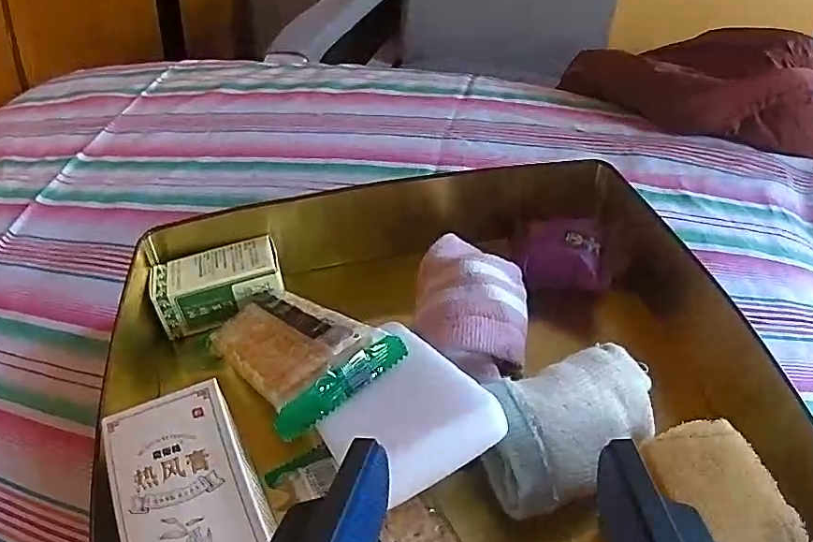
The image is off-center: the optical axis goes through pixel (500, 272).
In the camera's frame, with x right, y down, z forward, what is the (x, y, z) position of the purple packet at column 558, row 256 in centimetres? Answer: (3.6, -2.3, 30.7)
If the camera's axes are x right, y down, z forward, what are the coordinates of the smaller tan sponge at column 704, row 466 relative to the camera, in centimetres? Answer: (7.6, 6.0, 19.1)
